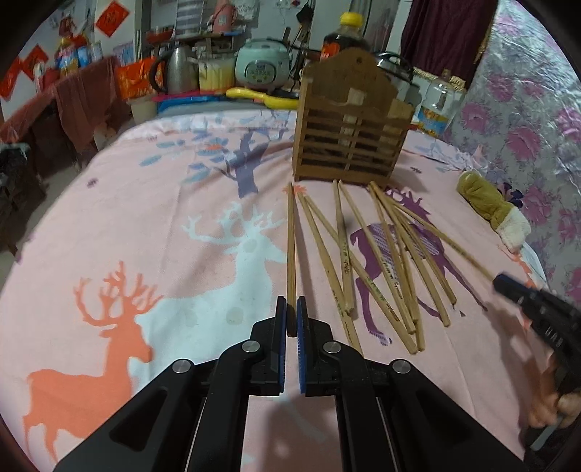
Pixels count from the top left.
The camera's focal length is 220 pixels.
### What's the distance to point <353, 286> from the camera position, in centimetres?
About 19.0cm.

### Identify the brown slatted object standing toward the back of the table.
It is a wooden holder with slatted sides, like one used for utensils.

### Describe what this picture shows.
A gripper's dark jaws reach over a table covered in a pale pink deer-print cloth, where many thin wooden sticks lie in front of a slatted wooden holder, with kitchen items behind and another gripper at the right.

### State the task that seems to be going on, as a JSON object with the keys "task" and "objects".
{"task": "picking up or sorting thin wooden sticks on a table, possibly to put them in the holder", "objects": ["thin wooden sticks", "slatted wooden holder"]}

